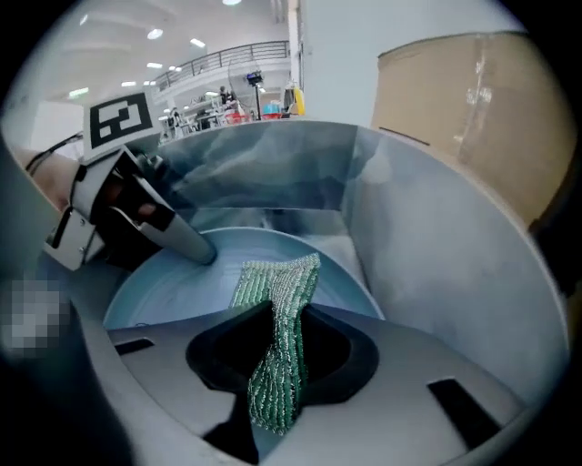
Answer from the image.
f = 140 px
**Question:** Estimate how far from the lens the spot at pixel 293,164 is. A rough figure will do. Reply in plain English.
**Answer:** The camera is 17 centimeters from the spot at pixel 293,164.

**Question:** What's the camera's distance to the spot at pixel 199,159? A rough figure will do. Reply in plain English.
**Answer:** Close to 16 centimeters.

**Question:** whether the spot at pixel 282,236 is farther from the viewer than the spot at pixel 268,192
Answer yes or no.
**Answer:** no

